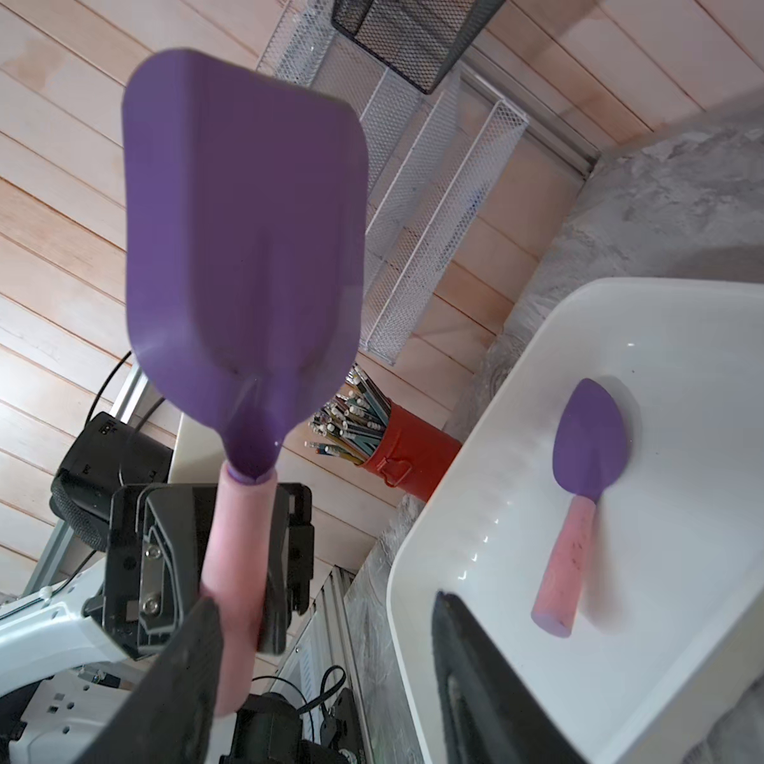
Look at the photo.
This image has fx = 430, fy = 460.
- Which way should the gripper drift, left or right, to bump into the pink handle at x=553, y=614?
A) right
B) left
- A) right
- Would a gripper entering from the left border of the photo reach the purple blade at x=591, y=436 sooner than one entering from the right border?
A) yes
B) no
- B) no
